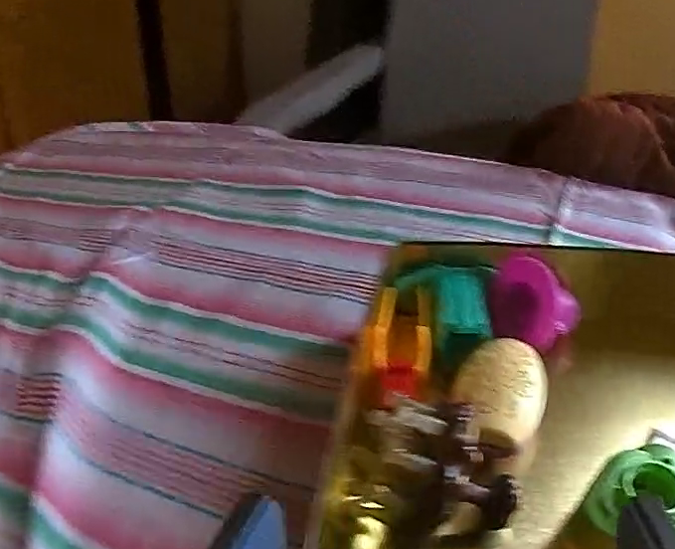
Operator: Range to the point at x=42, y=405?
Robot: 0.327 m
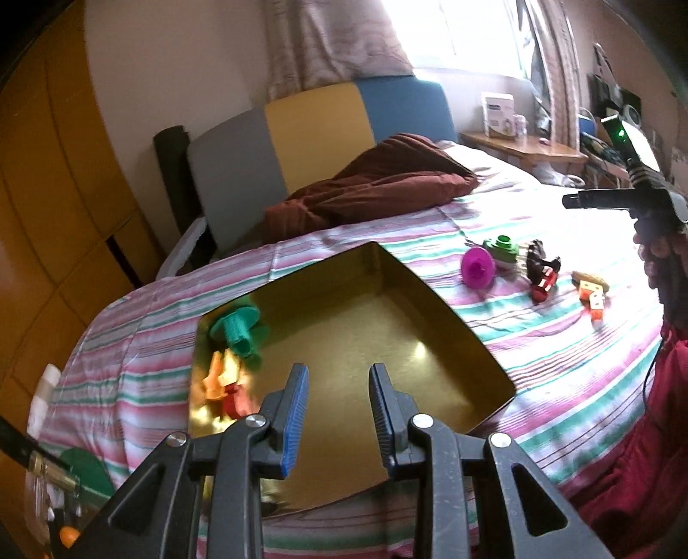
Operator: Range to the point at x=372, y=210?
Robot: 0.512 m
